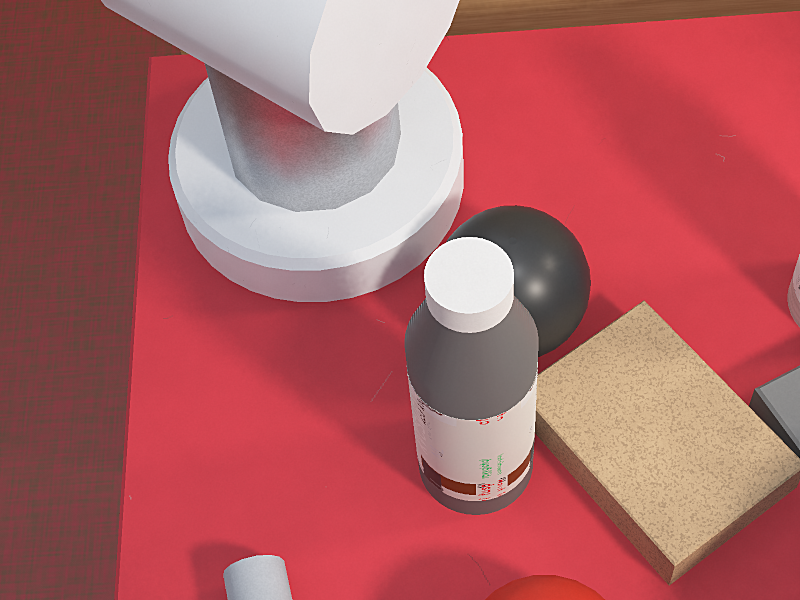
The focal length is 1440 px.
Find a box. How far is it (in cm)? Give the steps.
Location: (660, 441)
Opposite edges: (579, 346), (740, 529)
Apparent size = sqrt((740 - 579)^2 + (529 - 346)^2) = 244 px
True size: about 10.0 cm
Distance from the camera = focal length * true size / apparent size = 1440 * 10.0 / 244 = 59.0 cm
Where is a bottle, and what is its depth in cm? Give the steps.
Location: (472, 379)
Opposite edges: (408, 376), (536, 376)
Apparent size = 536 - 408 = 128 px
True size: about 4.6 cm
Distance from the camera = focal length * true size / apparent size = 1440 * 4.6 / 128 = 51.7 cm
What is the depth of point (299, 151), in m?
0.601
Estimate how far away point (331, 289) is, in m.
0.642
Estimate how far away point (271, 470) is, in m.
0.614
